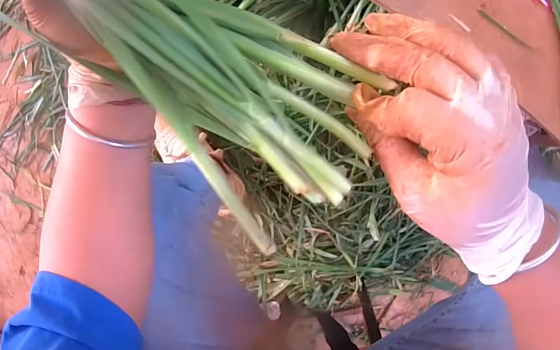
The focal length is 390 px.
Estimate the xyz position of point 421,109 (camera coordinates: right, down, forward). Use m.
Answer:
(0.056, -0.027, 0.146)

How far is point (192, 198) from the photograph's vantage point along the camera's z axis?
0.386 m

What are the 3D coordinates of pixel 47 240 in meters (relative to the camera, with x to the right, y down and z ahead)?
(-0.168, 0.045, 0.239)

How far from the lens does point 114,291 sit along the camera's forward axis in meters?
0.251

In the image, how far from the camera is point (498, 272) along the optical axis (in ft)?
0.589

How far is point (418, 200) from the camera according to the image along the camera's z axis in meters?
0.174

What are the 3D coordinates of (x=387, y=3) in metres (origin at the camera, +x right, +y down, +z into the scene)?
(0.100, -0.160, 0.324)

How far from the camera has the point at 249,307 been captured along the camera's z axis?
37.8cm

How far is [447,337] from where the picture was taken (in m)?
0.329

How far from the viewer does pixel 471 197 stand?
0.155 m

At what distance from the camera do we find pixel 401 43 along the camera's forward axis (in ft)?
0.537

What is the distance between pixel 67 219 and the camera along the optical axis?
0.234 metres
